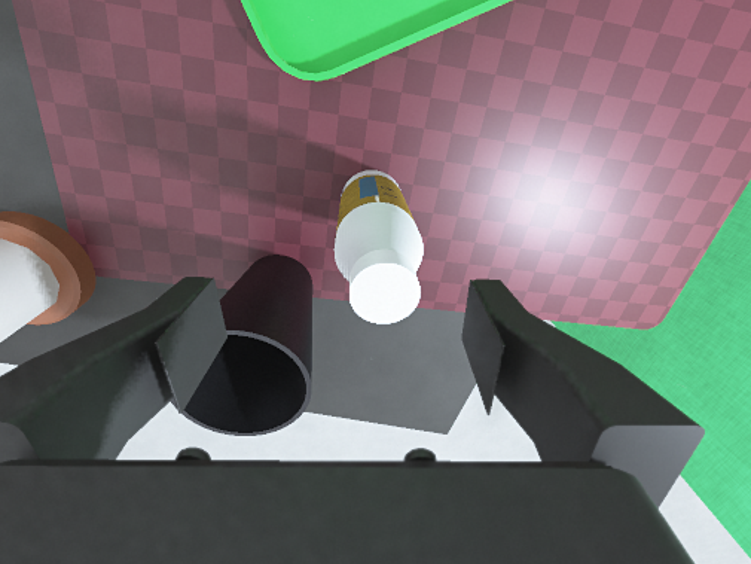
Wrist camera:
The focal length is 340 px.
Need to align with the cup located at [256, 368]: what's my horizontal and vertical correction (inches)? left: 3.0 inches / down: 4.6 inches
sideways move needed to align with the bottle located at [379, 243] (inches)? right: 0.5 inches
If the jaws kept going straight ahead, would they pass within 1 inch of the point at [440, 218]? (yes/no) no
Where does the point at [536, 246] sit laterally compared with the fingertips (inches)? right: 5.7 inches
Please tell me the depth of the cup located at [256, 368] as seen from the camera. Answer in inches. 9.7 inches
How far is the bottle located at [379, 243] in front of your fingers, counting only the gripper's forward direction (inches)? 2.0 inches
